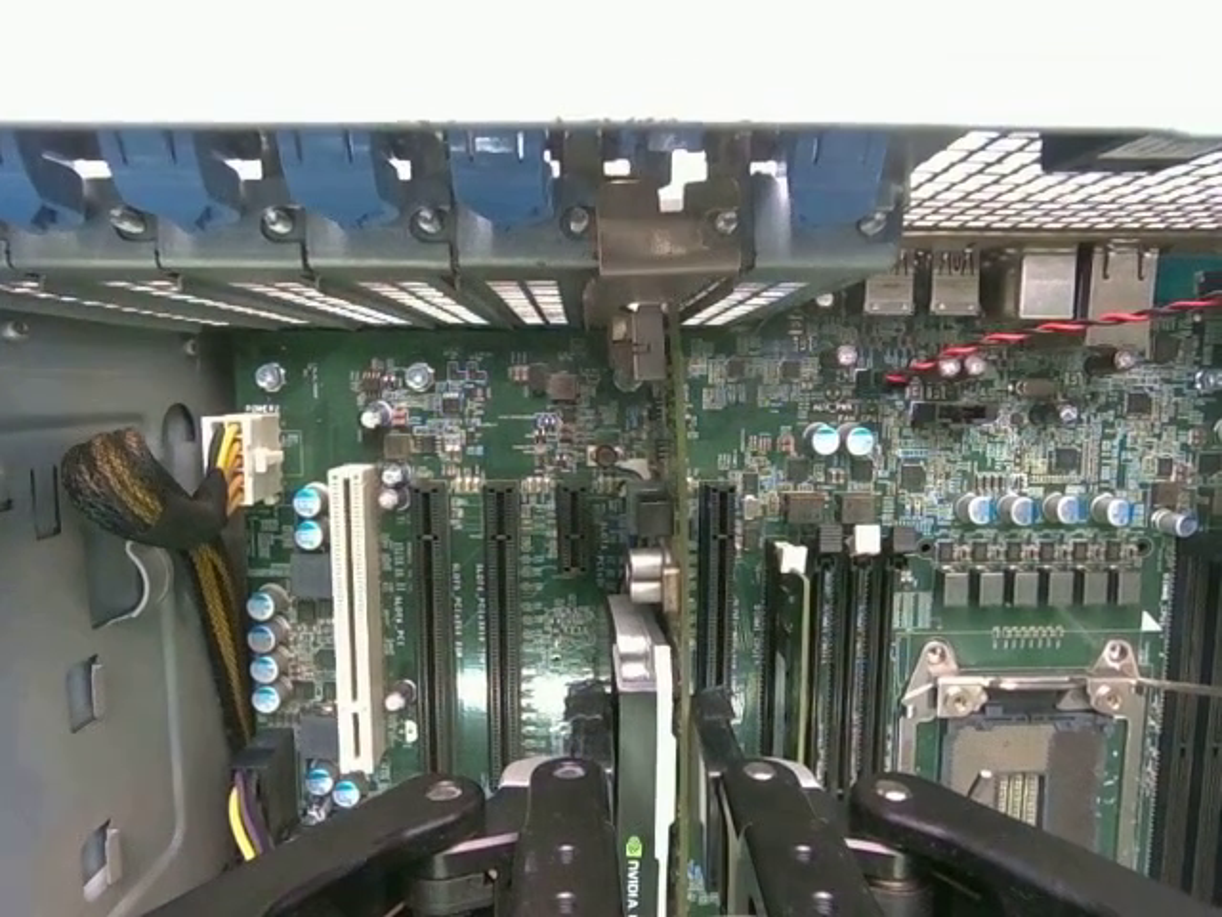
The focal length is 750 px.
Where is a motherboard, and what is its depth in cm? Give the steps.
Pixel: (927, 564)
Opposite edges: (249, 560), (1171, 591)
Apparent size = √((1171 − 249)² + (591 − 560)²) = 923 px
Physical size ≈ 27.4 cm
Distance = focal length × physical size ÷ apparent size = 750 × 27.4 ÷ 923 = 22.3 cm
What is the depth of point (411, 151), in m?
0.099
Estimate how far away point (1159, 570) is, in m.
0.225
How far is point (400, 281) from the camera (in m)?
0.116
